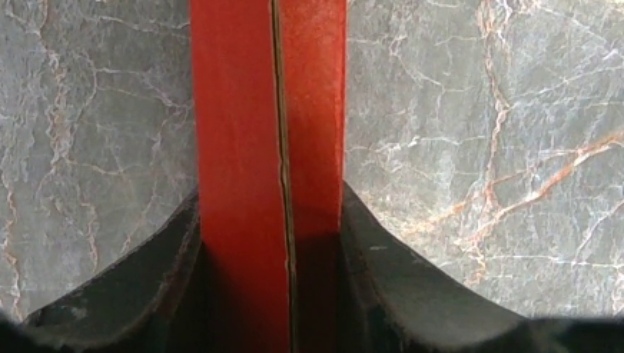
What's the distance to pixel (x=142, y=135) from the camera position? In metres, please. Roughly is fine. I'd say 0.18 metres.
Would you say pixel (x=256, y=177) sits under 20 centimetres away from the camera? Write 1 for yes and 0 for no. 1
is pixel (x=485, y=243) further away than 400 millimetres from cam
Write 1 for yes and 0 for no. 0
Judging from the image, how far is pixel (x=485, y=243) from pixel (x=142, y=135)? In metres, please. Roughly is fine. ~0.11 metres
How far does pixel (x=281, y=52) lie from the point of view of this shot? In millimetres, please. Depth: 90 millimetres.
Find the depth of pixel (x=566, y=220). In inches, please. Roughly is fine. Around 8 inches.
